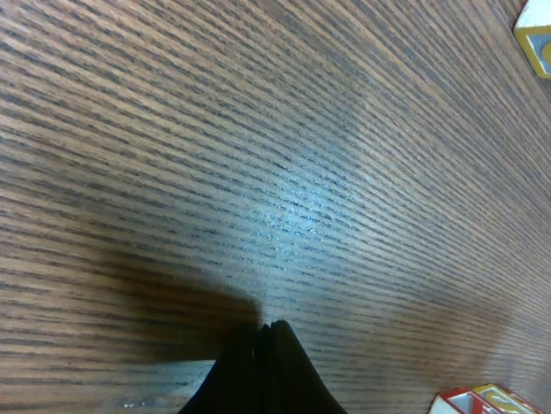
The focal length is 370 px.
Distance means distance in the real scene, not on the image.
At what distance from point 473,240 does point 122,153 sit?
133 millimetres

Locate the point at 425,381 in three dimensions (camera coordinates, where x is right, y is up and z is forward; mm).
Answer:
(65, -76, 162)

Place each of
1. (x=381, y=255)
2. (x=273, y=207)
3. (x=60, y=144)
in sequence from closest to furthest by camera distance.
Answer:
(x=60, y=144) → (x=273, y=207) → (x=381, y=255)

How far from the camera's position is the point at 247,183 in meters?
0.083

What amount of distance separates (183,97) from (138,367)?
0.059 meters

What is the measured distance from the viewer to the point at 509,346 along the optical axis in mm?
204

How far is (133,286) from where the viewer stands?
0.249 ft

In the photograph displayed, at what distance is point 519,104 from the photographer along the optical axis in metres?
0.134

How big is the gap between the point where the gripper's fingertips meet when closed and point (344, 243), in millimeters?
35

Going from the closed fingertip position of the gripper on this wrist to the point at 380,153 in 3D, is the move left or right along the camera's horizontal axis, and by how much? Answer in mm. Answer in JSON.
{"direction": "right", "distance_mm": 32}

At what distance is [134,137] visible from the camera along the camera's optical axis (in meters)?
0.067

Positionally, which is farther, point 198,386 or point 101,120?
point 198,386

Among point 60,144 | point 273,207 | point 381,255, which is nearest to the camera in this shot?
point 60,144

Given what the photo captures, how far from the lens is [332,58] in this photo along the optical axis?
85 millimetres

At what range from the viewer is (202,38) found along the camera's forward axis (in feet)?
0.225

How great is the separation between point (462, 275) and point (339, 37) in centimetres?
11.0

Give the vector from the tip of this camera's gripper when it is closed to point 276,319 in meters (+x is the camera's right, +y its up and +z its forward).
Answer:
(0.003, 0.004, 0.006)

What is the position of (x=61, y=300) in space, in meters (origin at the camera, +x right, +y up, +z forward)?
(-0.040, -0.018, 0.069)

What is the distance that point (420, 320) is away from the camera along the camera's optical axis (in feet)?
0.469

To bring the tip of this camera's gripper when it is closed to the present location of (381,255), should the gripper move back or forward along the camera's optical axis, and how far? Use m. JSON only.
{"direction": "forward", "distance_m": 0.022}

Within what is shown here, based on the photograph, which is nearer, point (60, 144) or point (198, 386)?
point (60, 144)

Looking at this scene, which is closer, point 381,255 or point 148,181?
point 148,181

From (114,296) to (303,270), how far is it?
4.8 cm

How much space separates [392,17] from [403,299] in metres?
0.090

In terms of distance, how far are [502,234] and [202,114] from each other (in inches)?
5.58

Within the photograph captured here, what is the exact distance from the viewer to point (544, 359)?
246mm

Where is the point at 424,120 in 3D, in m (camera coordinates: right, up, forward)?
(0.043, 0.025, 0.109)
